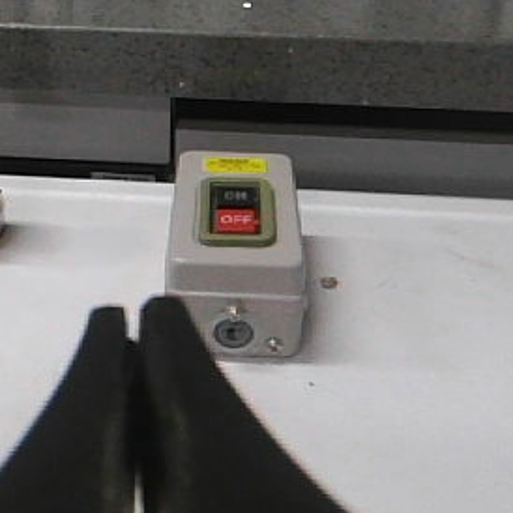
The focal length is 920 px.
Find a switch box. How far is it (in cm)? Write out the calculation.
Location: (236, 255)
Opposite edges: (167, 254), (302, 254)
Apparent size = 302 - 167 = 135 px
Physical size: about 5.6 cm
Distance = focal length * physical size / apparent size = 920 * 5.6 / 135 = 38.2 cm
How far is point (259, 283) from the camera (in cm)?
37.9
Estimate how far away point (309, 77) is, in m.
0.496
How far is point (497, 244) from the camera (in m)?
0.481
